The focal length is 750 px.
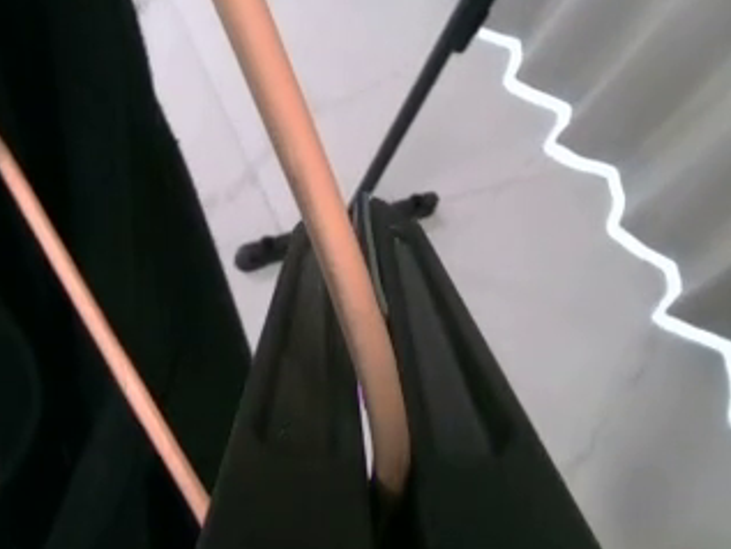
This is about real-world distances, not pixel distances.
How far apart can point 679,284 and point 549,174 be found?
0.32 metres

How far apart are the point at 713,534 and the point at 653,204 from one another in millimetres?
585

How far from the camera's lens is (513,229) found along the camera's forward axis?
143.3 centimetres

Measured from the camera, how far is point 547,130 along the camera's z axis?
5.204 ft

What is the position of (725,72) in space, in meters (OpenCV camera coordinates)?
(0.605, -0.345, 1.301)

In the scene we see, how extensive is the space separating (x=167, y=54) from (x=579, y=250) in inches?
34.26

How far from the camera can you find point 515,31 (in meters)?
1.63

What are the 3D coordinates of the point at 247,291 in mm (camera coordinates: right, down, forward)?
(-195, 25, 1188)

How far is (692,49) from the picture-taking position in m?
1.33

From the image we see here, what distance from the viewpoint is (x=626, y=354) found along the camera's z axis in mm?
1381

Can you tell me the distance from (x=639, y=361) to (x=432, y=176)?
50.1cm

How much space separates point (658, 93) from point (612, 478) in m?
0.70

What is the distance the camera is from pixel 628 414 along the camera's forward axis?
4.339 feet

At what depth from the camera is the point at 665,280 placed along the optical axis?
1.48 metres

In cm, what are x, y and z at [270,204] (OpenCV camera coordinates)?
(-17.0, -12.5, 127.4)

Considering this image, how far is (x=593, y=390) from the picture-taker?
1324 mm

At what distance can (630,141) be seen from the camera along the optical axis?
4.894 ft

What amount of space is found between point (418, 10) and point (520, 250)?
606mm
